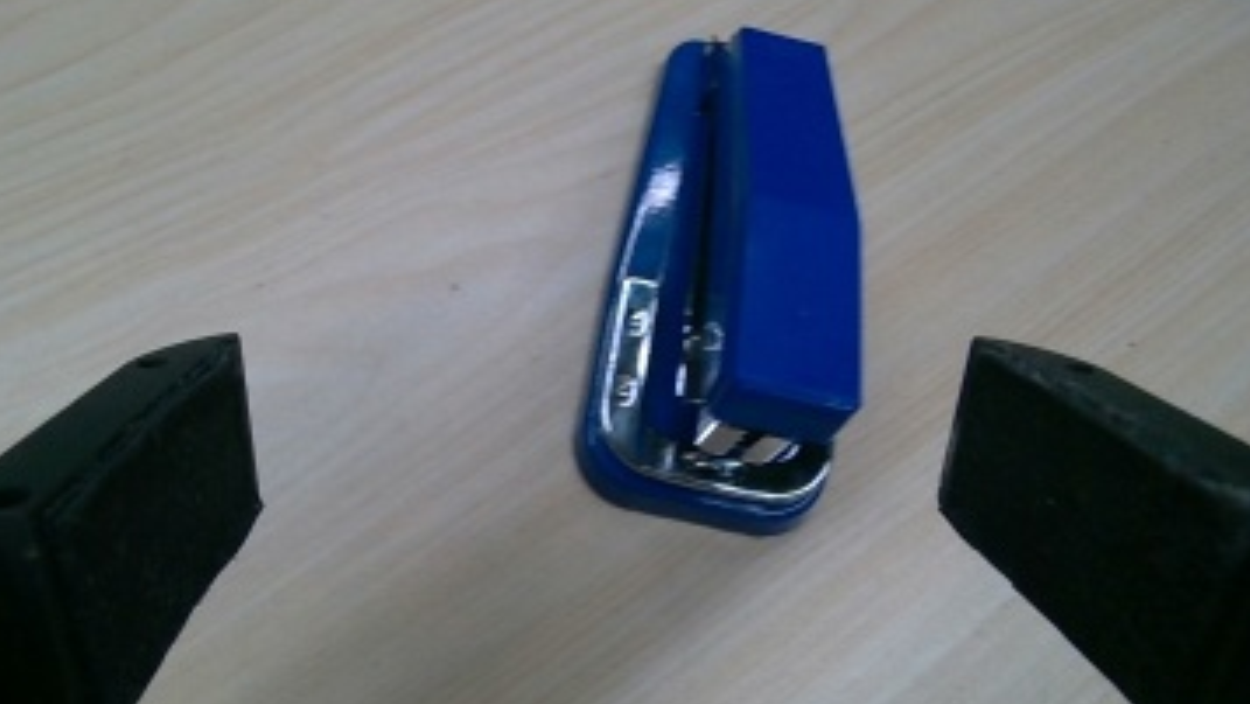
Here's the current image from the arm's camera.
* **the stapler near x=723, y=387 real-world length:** 0.12 m
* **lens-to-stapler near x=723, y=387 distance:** 0.13 m
